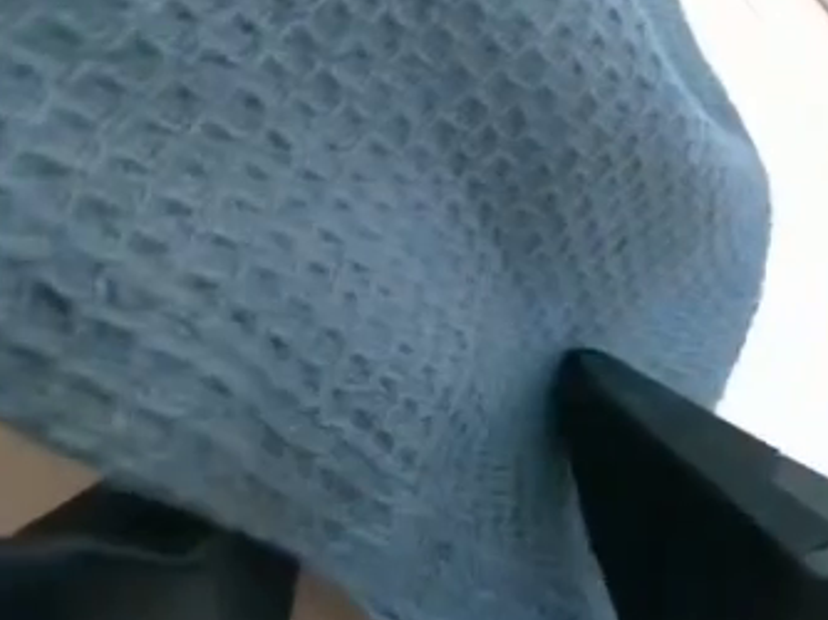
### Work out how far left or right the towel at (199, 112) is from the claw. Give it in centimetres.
2.5 centimetres to the left

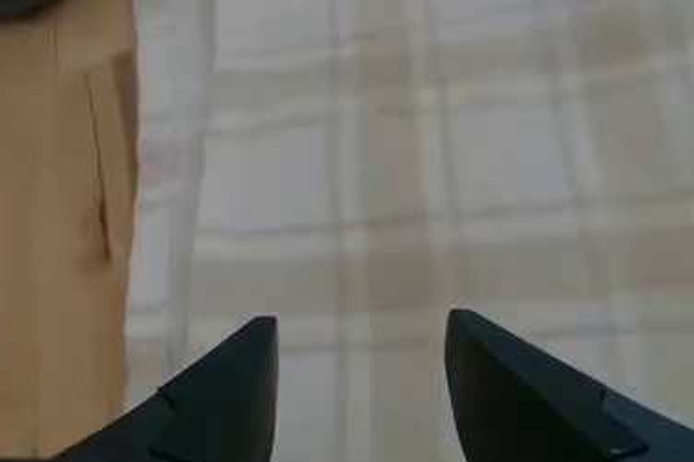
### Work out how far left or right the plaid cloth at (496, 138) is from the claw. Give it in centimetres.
4.9 centimetres to the right

